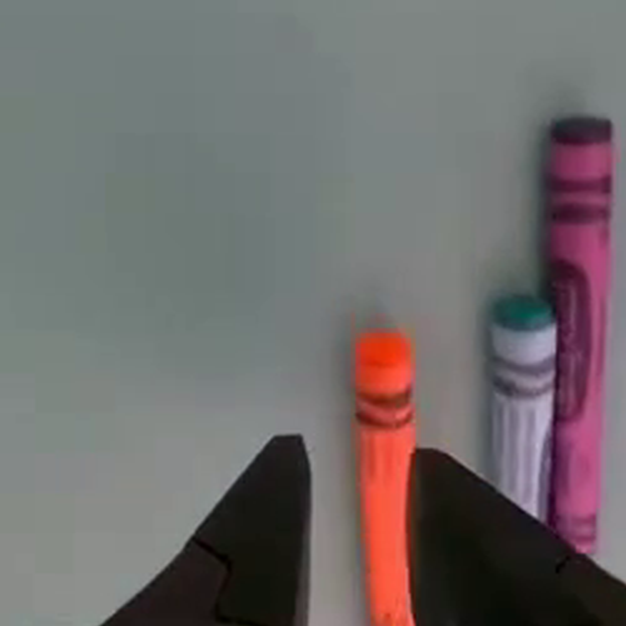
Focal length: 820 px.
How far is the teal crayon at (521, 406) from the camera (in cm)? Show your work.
Real size ≈ 1.1 cm
Edge pixels: (489, 406), (552, 406)
Apparent size = 552 − 489 = 63 px
Distance from the camera = focal length × real size / apparent size = 820 × 1.1 / 63 = 14.3 cm
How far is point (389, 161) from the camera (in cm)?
12.1
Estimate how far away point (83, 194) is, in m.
0.11
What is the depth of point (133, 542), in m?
0.14
